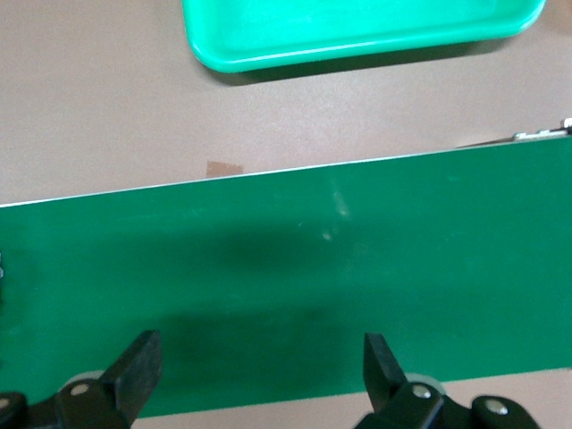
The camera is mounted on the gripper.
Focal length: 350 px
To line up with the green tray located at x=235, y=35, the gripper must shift left.
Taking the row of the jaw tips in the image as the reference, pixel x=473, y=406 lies below it.
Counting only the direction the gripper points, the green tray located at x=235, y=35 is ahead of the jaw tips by 4.8 inches.
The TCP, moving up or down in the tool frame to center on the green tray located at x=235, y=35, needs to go 7.3 inches up.
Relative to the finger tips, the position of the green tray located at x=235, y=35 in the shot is higher.
